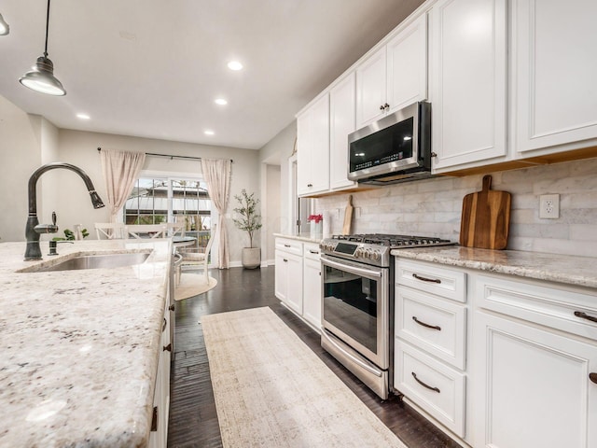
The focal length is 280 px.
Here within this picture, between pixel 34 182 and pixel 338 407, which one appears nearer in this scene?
pixel 34 182

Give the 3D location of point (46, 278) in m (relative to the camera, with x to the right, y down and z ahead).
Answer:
(-0.83, 0.18, 0.91)

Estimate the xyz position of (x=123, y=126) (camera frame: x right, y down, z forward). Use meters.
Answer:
(-2.97, -1.66, 4.70)

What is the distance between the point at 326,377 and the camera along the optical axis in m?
1.98

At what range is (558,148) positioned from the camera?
1246mm

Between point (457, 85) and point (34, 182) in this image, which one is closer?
point (34, 182)

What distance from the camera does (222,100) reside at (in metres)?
3.67

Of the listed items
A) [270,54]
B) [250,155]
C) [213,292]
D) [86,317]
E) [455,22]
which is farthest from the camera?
[250,155]

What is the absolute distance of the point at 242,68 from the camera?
293 centimetres

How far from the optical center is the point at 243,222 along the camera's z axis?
617cm

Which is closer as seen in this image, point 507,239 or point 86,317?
point 86,317

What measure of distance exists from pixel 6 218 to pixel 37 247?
4022mm

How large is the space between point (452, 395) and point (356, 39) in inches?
108

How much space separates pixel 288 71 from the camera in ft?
9.80

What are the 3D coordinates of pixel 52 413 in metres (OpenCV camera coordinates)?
(-0.25, 0.20, 0.29)

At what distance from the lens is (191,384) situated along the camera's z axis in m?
1.91

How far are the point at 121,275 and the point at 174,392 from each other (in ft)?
4.16

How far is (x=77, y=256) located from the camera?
1.55m

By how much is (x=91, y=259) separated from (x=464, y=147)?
88.5 inches

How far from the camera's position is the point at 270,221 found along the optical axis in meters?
6.31

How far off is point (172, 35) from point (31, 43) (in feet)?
4.32

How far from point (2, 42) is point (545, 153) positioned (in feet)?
13.7

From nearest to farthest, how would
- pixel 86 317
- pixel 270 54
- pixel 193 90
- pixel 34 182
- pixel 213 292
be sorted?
pixel 86 317 → pixel 34 182 → pixel 270 54 → pixel 193 90 → pixel 213 292
